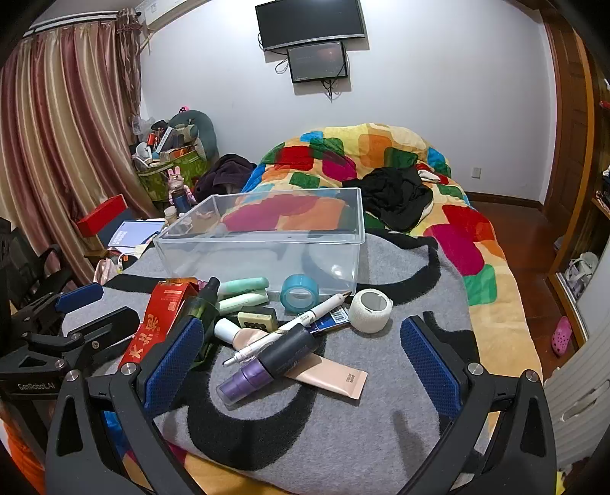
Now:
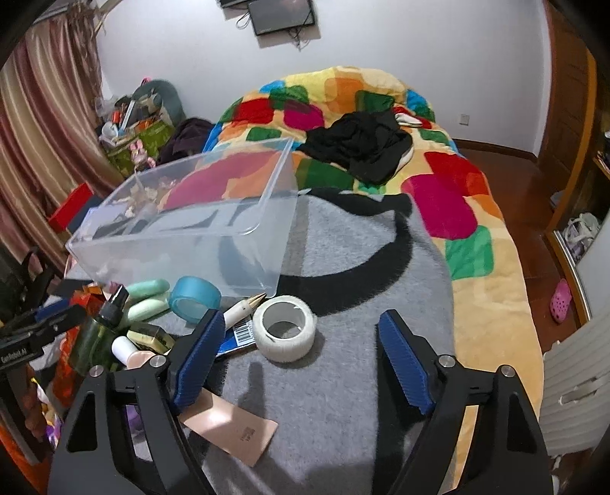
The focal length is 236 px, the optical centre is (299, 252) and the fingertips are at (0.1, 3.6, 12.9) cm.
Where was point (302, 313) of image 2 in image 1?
[383, 298]
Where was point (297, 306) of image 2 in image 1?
[380, 295]
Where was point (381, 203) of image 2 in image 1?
[418, 240]
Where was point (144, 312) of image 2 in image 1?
[246, 303]
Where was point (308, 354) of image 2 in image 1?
[384, 328]
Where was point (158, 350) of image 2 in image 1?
[270, 327]
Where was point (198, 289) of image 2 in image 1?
[308, 283]
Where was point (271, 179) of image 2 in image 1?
[358, 215]
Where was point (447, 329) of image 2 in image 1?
[467, 318]
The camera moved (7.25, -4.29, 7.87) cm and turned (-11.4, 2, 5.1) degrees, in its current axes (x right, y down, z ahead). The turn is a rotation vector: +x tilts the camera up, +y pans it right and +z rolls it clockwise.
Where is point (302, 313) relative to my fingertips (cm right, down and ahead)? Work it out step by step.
In image 1: (383, 298)
Lens distortion: too large to triangulate
Depth ~ 14.2 cm
Right of the camera = (x - centre x) * depth / focal length = (302 - 299) * 14.2 / 236 = 0.2 cm
Down from the camera = (y - centre y) * depth / focal length = (313 - 252) * 14.2 / 236 = 3.7 cm
From the fingertips = (right, down, depth) - fingertips = (0.2, 3.7, 14.2) - (0.1, 3.6, 12.9) = (0.1, 0.1, 1.3) cm
Would the fingertips close on that exact spot? maybe
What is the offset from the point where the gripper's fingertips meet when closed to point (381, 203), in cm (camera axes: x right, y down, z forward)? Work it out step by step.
In image 1: (418, 240)
Lens distortion: too large to triangulate
Depth ~ 22.6 cm
Right of the camera ~ 8.2 cm
Down from the camera ~ -5.0 cm
From the fingertips = (right, down, depth) - fingertips = (8.2, -5.0, 22.6) - (0.1, 3.6, 12.9) = (8.1, -8.6, 9.7) cm
Would the fingertips close on that exact spot? no
